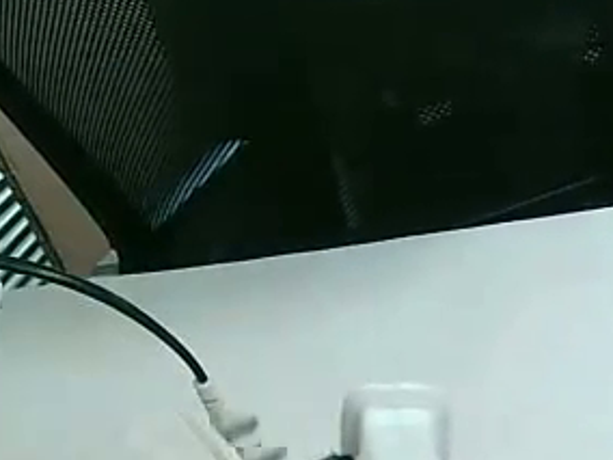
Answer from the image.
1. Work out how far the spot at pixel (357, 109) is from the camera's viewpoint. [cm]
64.5 cm
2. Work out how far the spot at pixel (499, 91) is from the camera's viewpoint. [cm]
61.4 cm
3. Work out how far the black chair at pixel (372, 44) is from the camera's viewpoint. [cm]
61.0 cm
